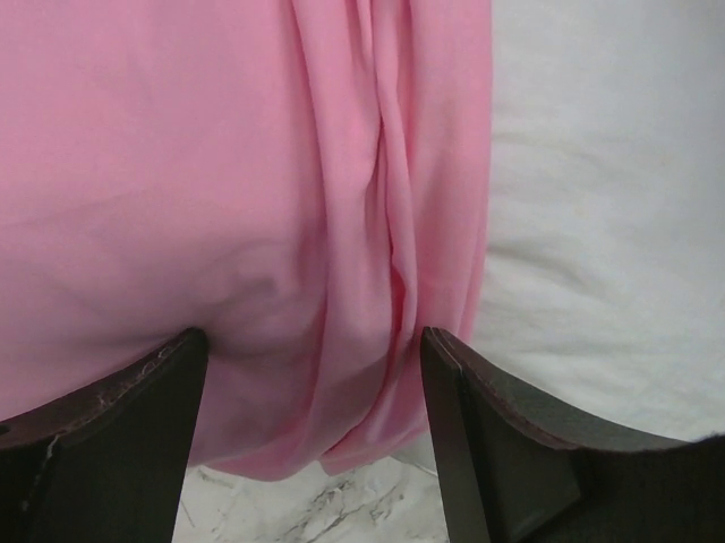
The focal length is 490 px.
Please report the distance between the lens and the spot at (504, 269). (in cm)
Around 15.8 centimeters.
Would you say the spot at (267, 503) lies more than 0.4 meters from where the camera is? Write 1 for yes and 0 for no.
0
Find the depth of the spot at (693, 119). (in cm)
It's roughly 17.0 centimeters from the lens.
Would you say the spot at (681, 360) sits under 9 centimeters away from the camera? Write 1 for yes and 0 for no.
0
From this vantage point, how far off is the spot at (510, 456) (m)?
Maybe 0.077 meters.
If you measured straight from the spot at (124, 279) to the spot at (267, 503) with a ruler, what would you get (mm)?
I'd say 242 millimeters.
